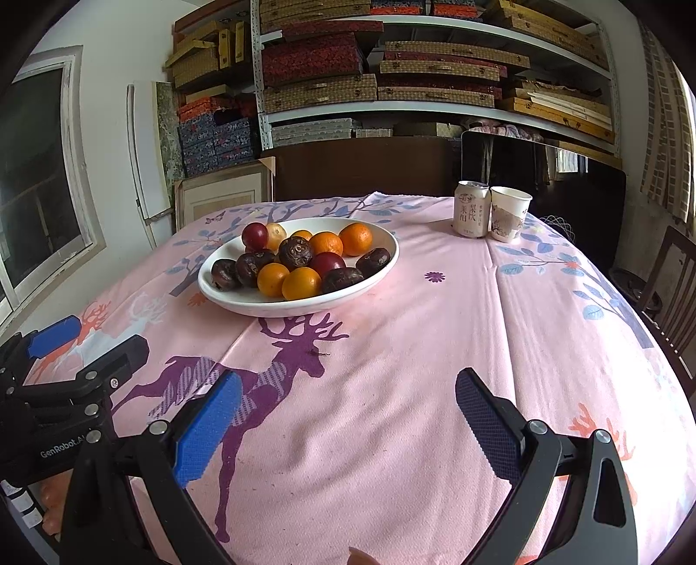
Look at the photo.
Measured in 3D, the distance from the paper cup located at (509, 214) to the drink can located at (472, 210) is 0.064 m.
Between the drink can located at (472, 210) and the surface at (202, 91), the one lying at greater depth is the surface at (202, 91).
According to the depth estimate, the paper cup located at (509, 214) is 0.358 m from the camera.
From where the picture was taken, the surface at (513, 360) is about 0.196 m away.
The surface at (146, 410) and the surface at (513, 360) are 0.327 m apart.
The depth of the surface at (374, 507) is 0.118 m.
